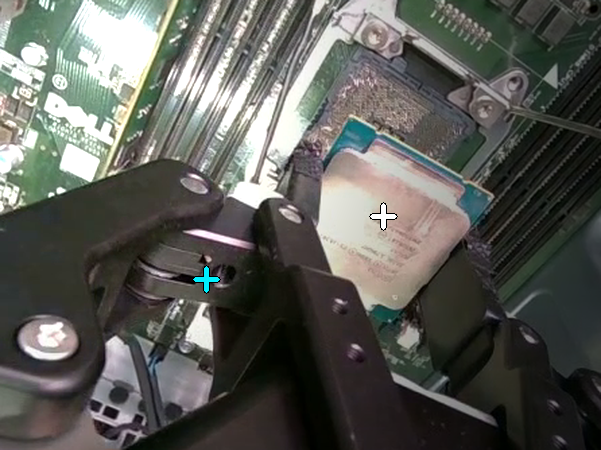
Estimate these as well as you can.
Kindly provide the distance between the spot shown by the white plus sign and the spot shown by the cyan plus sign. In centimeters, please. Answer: around 5.8 cm
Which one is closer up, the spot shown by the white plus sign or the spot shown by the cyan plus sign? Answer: the spot shown by the cyan plus sign
